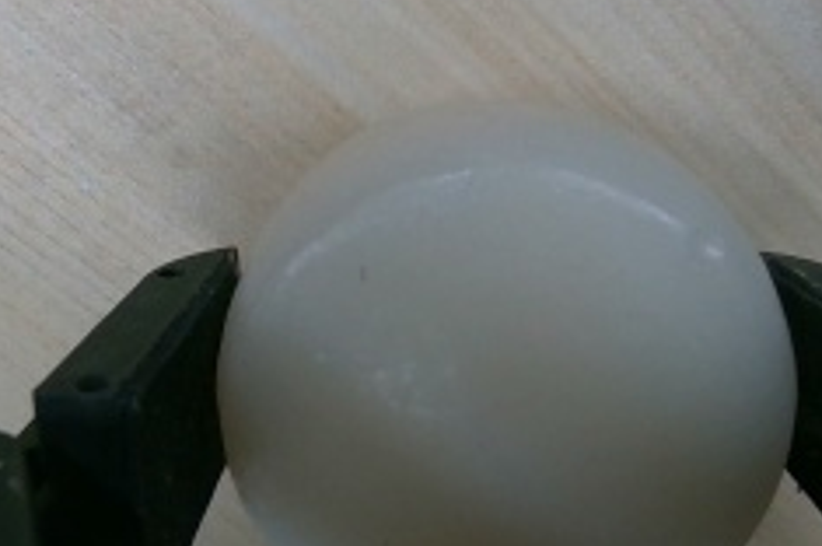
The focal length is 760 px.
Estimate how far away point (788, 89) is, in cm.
10.7
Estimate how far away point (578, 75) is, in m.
0.107
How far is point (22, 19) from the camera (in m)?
0.106
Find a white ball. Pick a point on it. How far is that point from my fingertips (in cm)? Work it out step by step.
Where the fingertips would meet: at (489, 295), depth ≈ 11.2 cm
White ball: at (508, 376), depth ≈ 7.6 cm
Forward = object depth - fingertip depth = 7.6 - 11.2 = -3.6 cm
Right of the fingertips ≈ -0.1 cm
Down from the fingertips ≈ 0.6 cm
Straight-line distance = √(forward² + right² + down²) = √((-3.6)² + (-0.1)² + 0.6²) = 3.7 cm
